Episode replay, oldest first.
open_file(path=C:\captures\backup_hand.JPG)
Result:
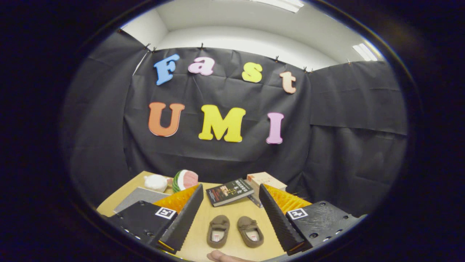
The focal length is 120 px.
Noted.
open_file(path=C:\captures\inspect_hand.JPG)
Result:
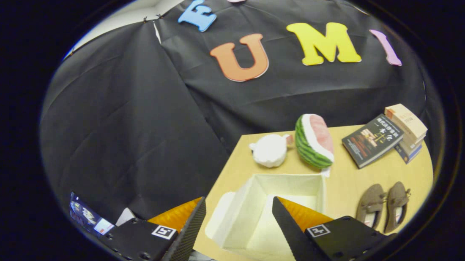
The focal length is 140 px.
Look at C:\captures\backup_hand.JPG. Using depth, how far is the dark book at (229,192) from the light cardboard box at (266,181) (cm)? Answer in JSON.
{"result_cm": 23.9}
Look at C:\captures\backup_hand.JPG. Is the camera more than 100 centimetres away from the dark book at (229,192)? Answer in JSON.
{"result": false}
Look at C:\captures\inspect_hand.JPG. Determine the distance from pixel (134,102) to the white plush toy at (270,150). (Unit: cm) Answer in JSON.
{"result_cm": 77.8}
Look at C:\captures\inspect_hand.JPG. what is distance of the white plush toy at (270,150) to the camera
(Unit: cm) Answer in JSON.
{"result_cm": 51.6}
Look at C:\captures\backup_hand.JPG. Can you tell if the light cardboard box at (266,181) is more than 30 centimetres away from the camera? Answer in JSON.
{"result": true}
